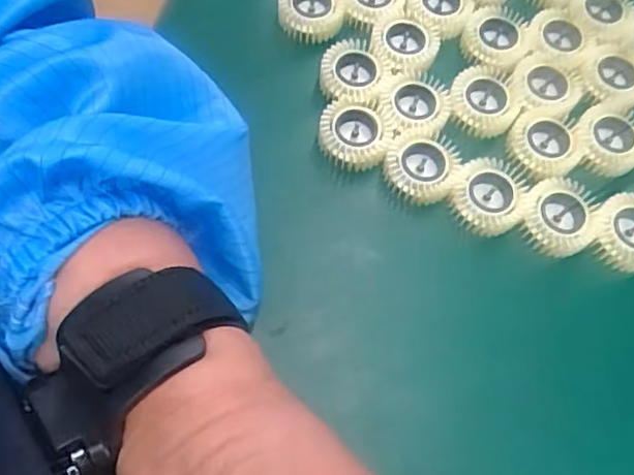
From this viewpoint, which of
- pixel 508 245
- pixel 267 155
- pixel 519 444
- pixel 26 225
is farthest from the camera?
pixel 267 155

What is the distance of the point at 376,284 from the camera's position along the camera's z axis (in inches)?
9.91

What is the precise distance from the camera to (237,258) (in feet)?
0.69

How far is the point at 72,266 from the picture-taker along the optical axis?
179 millimetres

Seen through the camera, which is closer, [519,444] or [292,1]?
[519,444]

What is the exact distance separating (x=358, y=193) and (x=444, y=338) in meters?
0.07

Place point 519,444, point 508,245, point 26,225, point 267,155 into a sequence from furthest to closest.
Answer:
1. point 267,155
2. point 508,245
3. point 519,444
4. point 26,225

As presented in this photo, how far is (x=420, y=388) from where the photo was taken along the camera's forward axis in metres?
0.24

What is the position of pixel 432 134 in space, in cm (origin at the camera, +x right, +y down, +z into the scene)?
(5.1, -4.5, 27.4)

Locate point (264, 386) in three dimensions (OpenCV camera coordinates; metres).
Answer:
(-0.014, 0.039, 0.163)

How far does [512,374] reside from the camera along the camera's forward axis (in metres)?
0.24

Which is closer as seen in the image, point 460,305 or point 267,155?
point 460,305

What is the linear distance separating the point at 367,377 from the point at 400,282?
4.1 centimetres

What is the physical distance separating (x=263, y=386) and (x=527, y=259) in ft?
0.47

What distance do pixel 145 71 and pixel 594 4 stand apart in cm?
23.7

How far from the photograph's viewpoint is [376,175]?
278mm

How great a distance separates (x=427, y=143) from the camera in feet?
0.89

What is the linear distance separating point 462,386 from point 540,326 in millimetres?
41

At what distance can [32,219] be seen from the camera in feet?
0.59

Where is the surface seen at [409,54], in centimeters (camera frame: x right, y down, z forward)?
(4.4, -8.8, 29.6)

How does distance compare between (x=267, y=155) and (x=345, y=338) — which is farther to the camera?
(x=267, y=155)

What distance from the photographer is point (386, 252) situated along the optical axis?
25.7cm

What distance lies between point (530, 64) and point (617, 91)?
0.143ft
